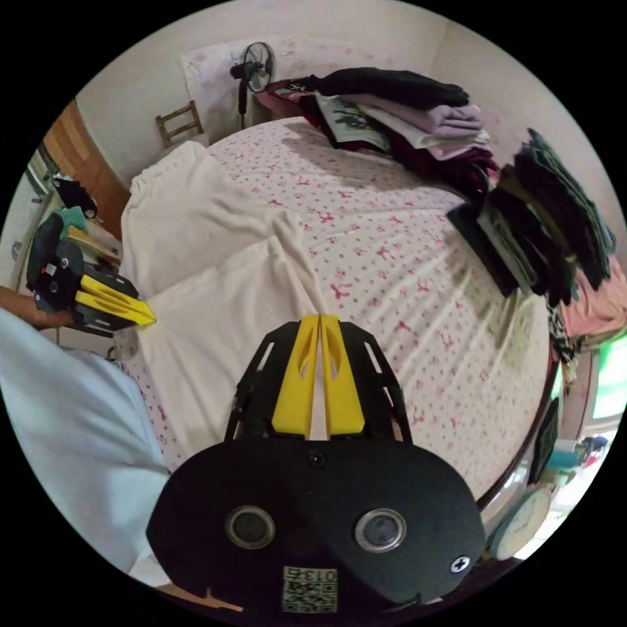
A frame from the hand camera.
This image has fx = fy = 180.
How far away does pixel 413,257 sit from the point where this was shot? 0.272 metres
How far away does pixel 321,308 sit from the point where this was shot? 0.229 metres
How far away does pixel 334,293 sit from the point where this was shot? 0.245 metres
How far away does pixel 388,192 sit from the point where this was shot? 0.310 metres
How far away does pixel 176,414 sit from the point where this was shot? 0.179 metres
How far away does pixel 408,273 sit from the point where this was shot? 0.263 metres
